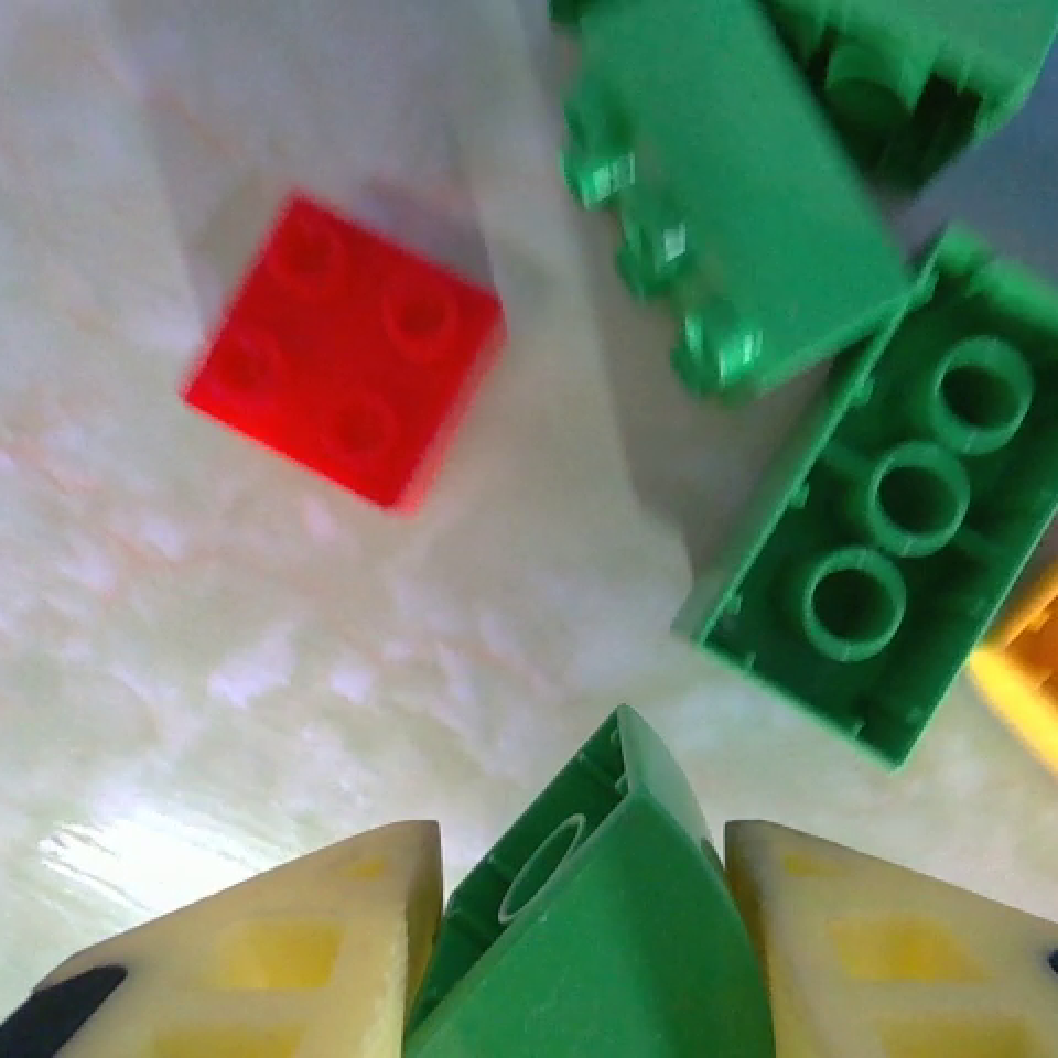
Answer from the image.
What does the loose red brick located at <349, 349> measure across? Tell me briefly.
My estimate is 0.032 meters.

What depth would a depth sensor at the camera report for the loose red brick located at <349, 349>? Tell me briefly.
Its depth is about 0.109 meters.

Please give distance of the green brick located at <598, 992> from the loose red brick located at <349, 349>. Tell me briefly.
Best guess: 0.079 meters.

